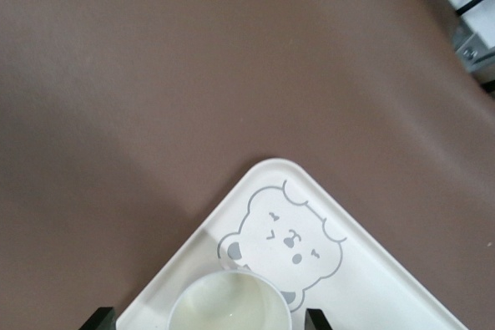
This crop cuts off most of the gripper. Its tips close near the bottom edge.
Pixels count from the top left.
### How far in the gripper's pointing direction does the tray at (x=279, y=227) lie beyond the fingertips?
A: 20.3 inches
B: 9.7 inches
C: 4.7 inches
C

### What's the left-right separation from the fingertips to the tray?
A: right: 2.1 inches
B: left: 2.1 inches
A

